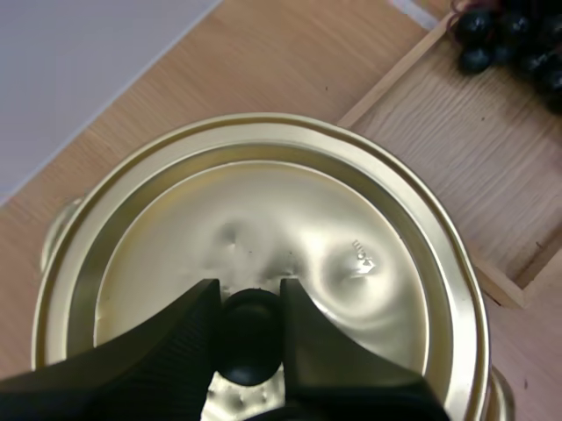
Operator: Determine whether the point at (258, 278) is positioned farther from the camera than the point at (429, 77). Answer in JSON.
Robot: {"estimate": false}
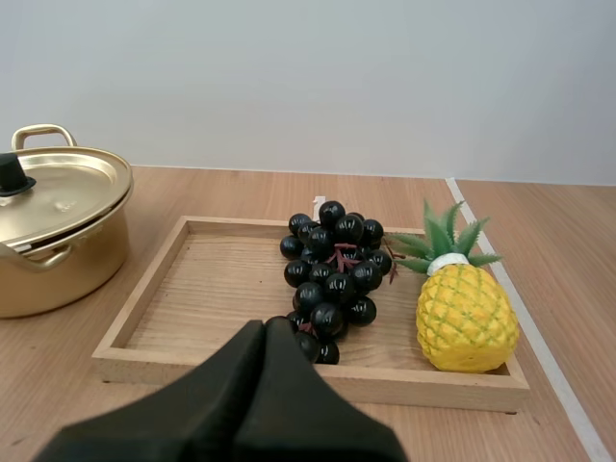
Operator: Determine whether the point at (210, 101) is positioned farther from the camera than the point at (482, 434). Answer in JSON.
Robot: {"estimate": true}
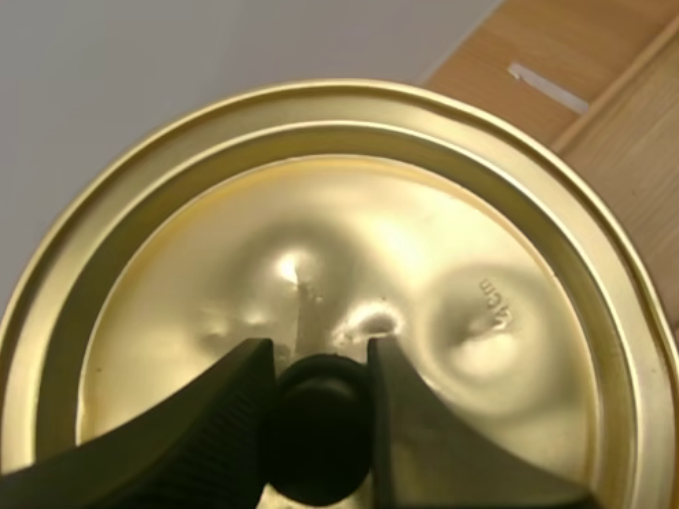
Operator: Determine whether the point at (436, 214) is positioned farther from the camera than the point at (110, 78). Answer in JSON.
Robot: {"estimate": false}
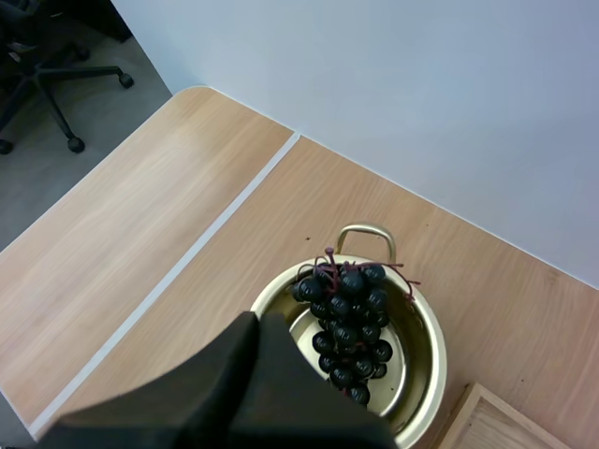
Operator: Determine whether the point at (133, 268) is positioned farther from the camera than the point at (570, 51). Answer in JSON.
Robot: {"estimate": true}
